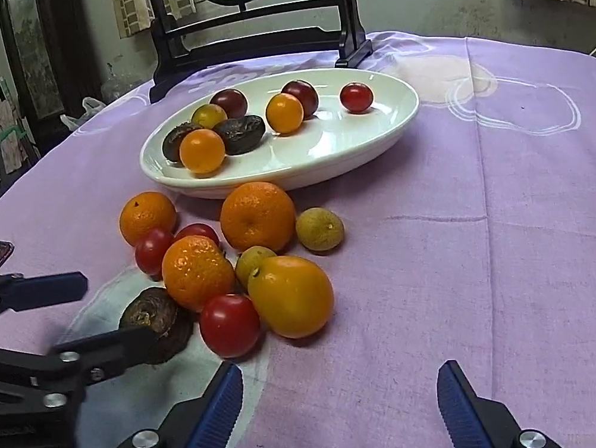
Jaw opening for the yellow-green fruit at pixel (x=320, y=232)? Give it in centimeters. A rough figure will do. Leave out the unit.

3

From this vantage point, how far off is the orange-yellow fruit at pixel (x=149, y=210)? Give it in centimeters. A rough figure will do. Leave out the unit.

23

What's the camera's distance to the yellow-green fruit at pixel (x=320, y=232)? Give it in centimeters. A rough figure will do. Leave out the unit.

21

